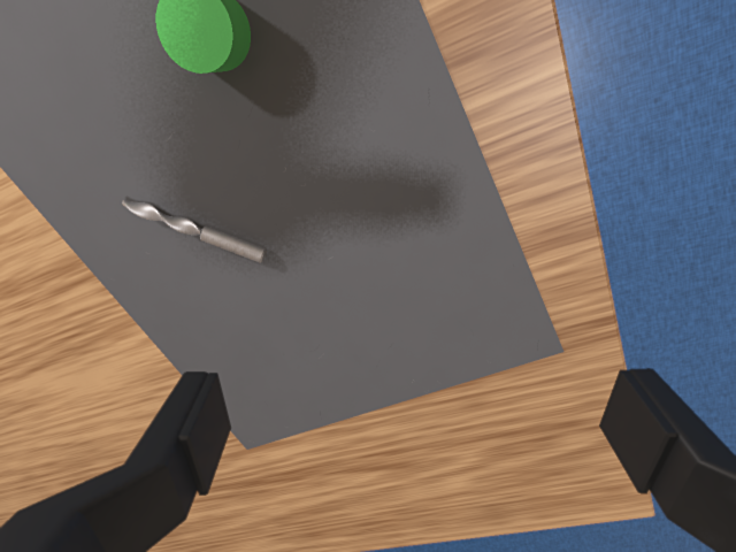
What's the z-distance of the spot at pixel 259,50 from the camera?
21 cm
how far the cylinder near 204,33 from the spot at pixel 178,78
4 cm
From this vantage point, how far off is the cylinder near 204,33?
19 cm
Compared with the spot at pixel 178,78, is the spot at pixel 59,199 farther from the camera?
yes
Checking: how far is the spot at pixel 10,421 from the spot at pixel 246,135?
35 cm
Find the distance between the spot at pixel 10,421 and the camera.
37 cm
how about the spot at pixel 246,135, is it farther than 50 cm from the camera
no
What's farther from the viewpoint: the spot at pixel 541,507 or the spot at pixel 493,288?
the spot at pixel 541,507
